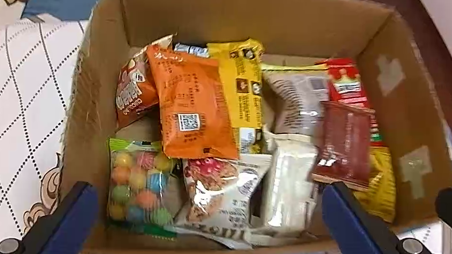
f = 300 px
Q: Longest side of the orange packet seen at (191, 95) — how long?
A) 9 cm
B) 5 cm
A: A
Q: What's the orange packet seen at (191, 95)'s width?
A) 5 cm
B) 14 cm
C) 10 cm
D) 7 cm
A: A
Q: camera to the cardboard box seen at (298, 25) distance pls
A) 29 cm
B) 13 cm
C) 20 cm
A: A
